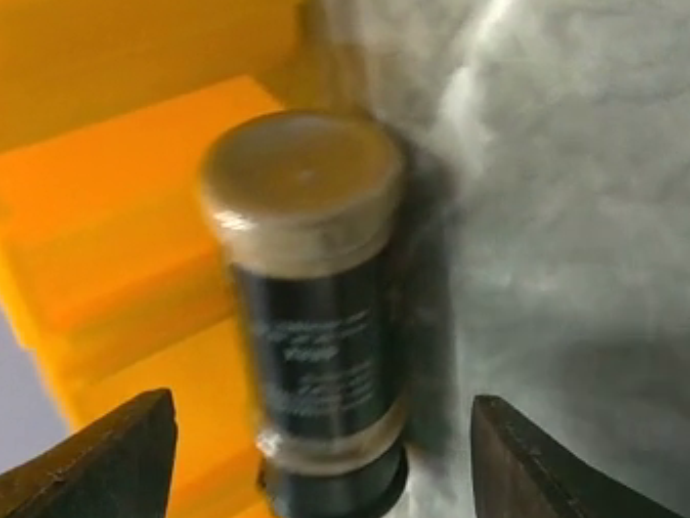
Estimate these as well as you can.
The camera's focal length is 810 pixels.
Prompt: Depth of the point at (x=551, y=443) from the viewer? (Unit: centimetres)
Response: ~11.4 cm

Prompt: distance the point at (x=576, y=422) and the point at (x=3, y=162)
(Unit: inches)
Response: ~4.6 in

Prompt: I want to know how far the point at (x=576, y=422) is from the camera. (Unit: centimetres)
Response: ~14.7 cm

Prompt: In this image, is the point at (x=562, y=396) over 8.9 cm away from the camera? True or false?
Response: true

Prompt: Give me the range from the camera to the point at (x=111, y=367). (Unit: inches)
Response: ~7.3 in

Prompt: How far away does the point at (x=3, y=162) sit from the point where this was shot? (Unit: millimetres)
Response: ~154 mm

